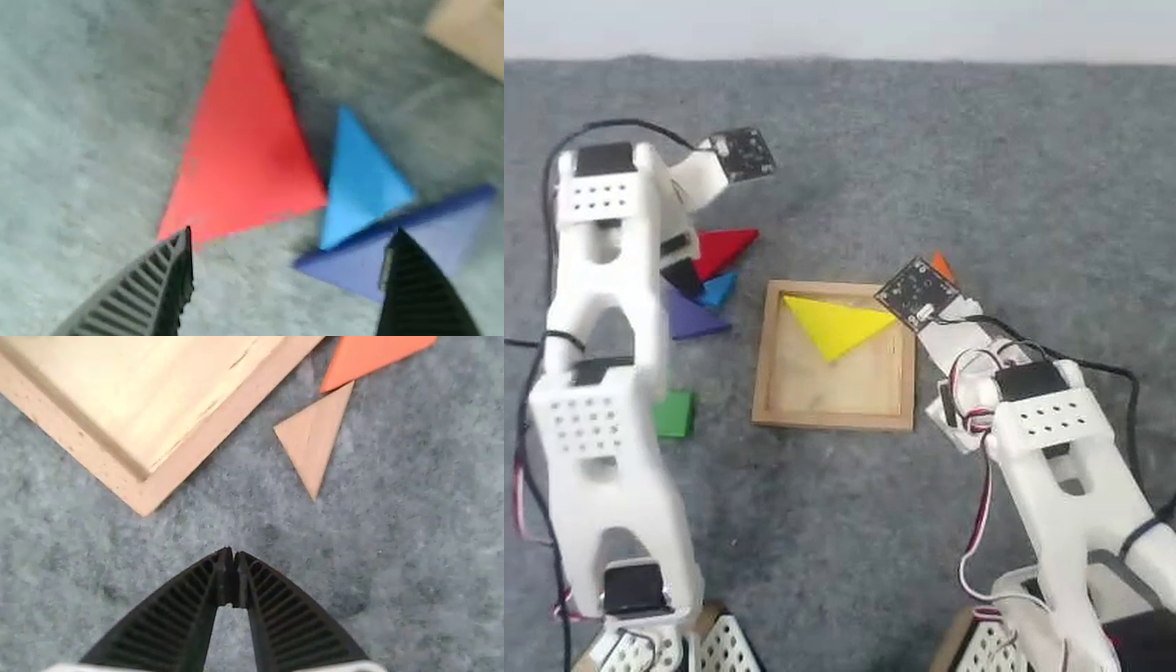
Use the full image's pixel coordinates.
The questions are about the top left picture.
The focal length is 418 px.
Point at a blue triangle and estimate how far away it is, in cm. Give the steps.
Pixel: (360, 182)
Opposite edges: (329, 177), (412, 189)
Apparent span = √((412 - 329)² + (189 - 177)²) = 84 px
Physical span ≈ 2.6 cm
Depth = focal length × physical span / apparent span = 418 × 2.6 / 84 = 12.9 cm
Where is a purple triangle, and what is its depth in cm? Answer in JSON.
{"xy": [444, 227], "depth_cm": 13.7}
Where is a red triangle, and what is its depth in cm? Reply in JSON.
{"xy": [244, 151], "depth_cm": 14.4}
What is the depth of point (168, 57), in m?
0.15
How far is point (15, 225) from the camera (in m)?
0.19
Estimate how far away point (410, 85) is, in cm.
13.3
